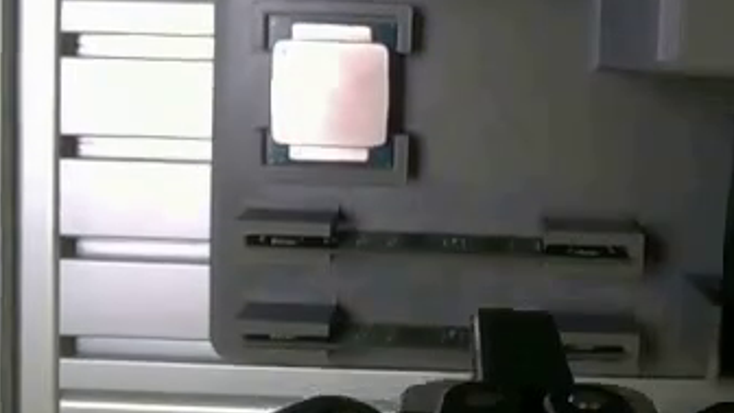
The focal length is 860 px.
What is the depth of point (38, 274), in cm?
33.7
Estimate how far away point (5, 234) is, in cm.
33.9
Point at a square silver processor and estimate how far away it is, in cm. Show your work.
Location: (328, 86)
Endpoints: (329, 40), (329, 160)
Size in the image = 160 - 40 = 120 px
True size: about 4.3 cm
Depth = focal length * true size / size in the image = 860 * 4.3 / 120 = 30.8 cm
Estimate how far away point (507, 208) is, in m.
0.322
